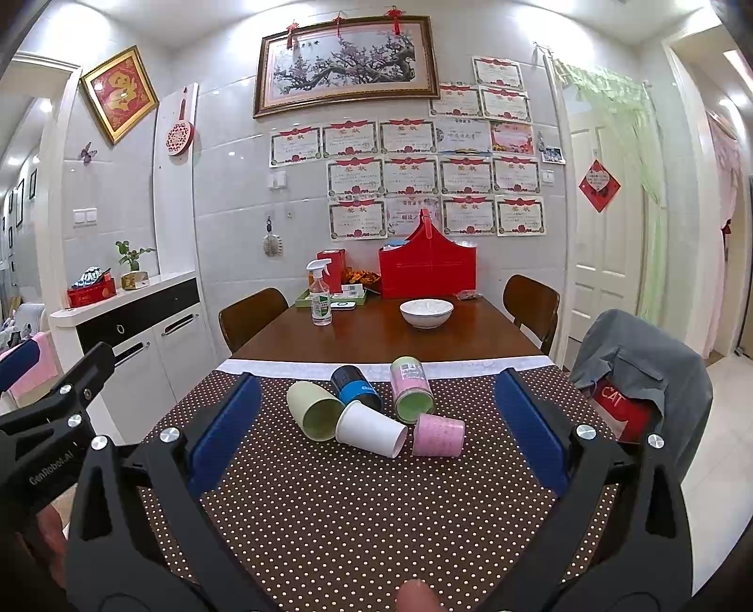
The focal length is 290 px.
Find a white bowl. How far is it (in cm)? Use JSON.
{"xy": [429, 315], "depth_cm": 85.2}
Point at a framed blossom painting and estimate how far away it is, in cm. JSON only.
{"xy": [367, 58], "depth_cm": 117.3}
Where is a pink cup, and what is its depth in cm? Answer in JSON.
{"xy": [437, 436], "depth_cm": 36.0}
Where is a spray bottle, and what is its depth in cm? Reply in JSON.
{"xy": [317, 292], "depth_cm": 96.7}
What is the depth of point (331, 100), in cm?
124.3
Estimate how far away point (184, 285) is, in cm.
138.4
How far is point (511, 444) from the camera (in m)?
0.373
